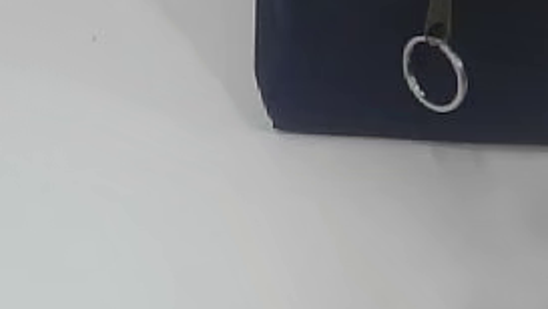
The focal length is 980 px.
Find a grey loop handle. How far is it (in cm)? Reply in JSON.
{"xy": [416, 41], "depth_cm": 38.1}
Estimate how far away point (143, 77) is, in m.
0.459
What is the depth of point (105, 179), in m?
0.426
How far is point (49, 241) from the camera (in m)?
0.408
